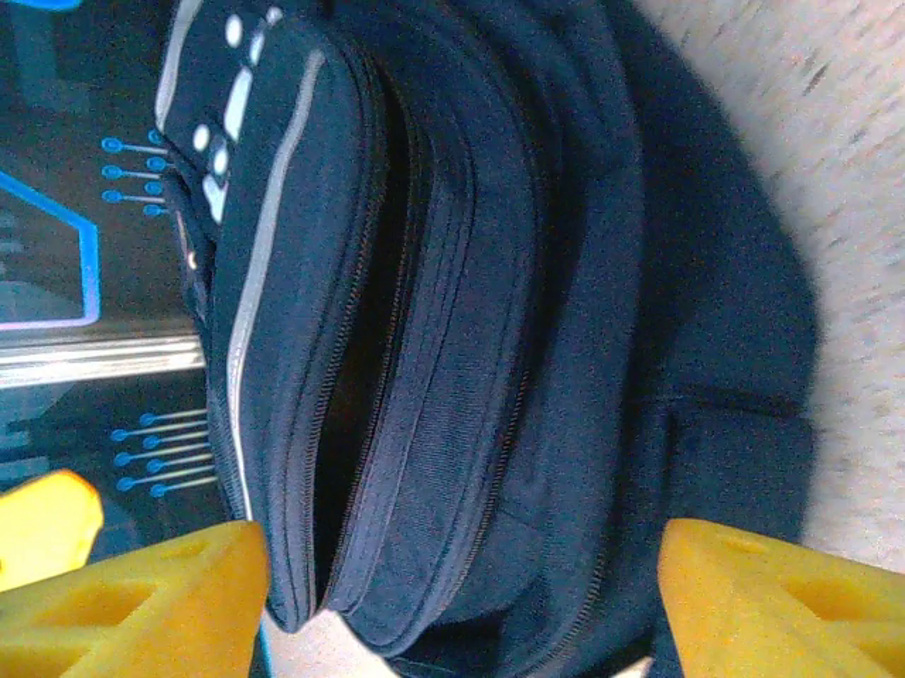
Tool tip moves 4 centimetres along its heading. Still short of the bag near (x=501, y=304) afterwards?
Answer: Yes
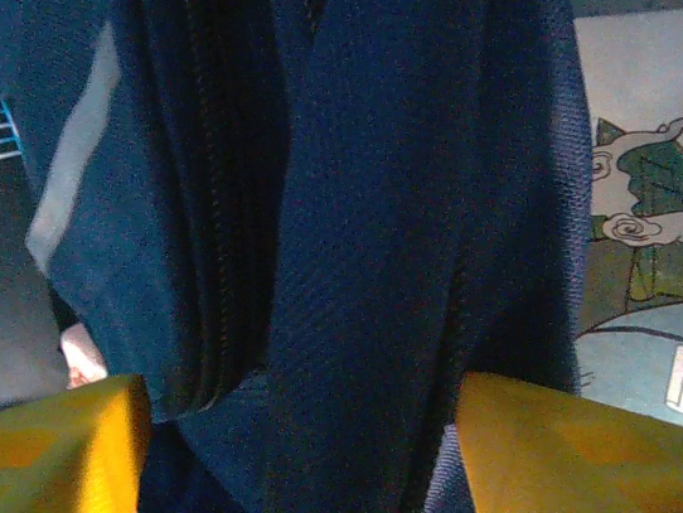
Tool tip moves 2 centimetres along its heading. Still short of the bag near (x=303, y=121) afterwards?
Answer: No
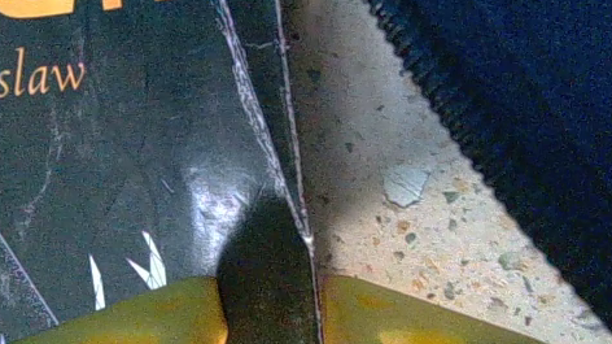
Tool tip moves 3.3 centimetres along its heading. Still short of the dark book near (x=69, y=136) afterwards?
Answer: No
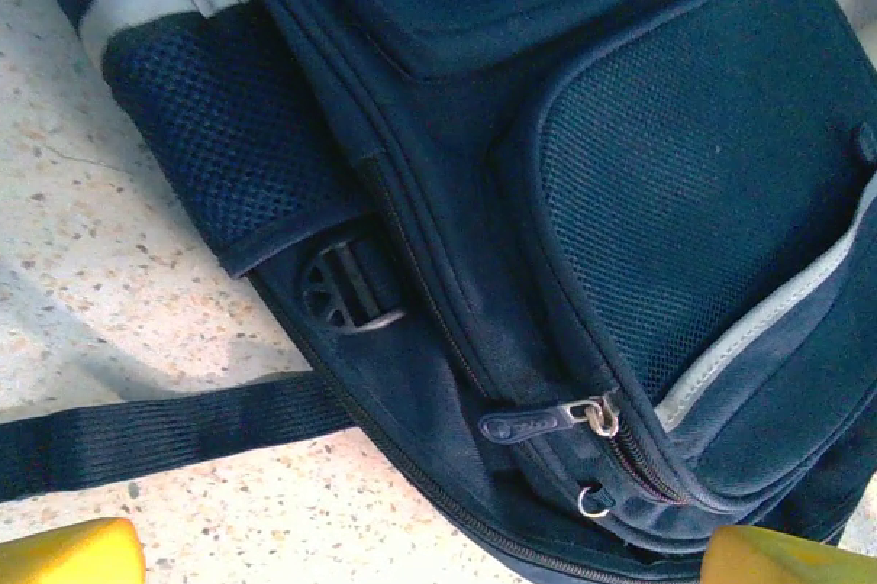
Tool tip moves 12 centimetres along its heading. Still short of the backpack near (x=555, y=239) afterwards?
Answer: No
